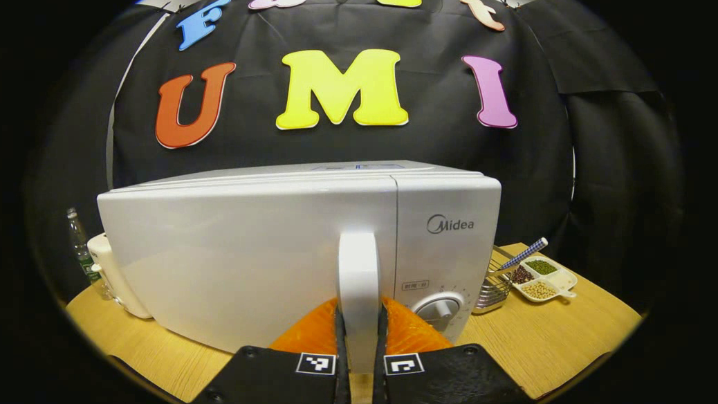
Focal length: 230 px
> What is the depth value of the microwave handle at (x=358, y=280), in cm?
The microwave handle at (x=358, y=280) sits about 10.1 cm away.
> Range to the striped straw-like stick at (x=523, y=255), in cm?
The depth is 23.1 cm.
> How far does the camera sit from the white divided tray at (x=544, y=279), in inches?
It's about 10.8 in away.
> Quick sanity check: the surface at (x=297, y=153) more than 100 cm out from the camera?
No
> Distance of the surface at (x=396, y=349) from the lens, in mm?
Estimated at 78 mm.
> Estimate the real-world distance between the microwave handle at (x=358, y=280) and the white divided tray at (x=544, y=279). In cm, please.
39.8 cm or so.
